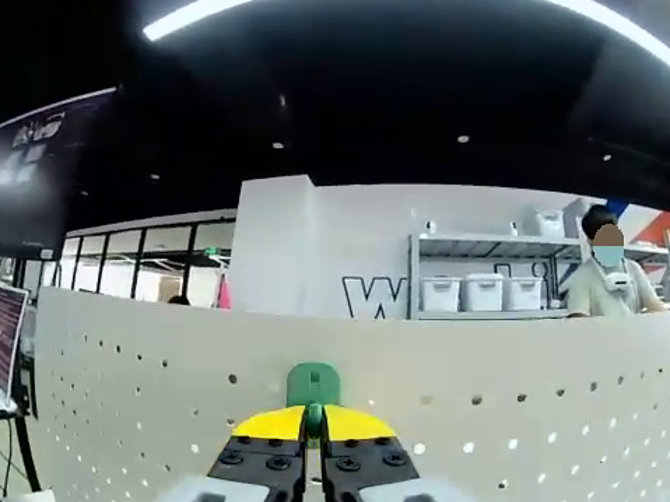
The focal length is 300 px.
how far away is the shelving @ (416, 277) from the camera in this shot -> 198 centimeters.
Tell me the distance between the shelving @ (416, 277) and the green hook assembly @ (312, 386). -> 195 centimeters.
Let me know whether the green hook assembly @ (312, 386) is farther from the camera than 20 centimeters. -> No.
